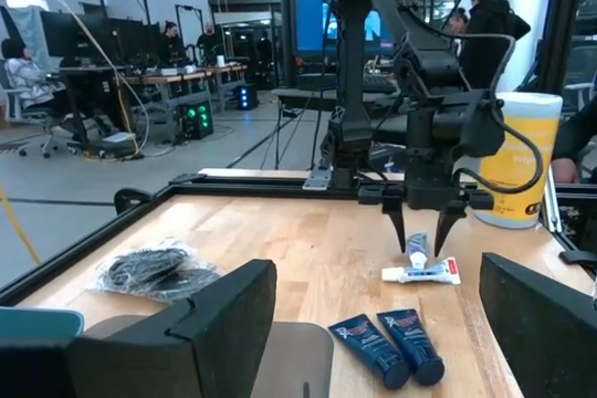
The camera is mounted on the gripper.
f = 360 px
Q1. lateral/vertical alignment correction for the teal bin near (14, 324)
[A] 0.293 metres to the left; 0.147 metres up
[B] 0.293 metres to the right; 0.147 metres down
[C] 0.293 metres to the left; 0.147 metres down
[D] 0.293 metres to the right; 0.147 metres up
A1. C

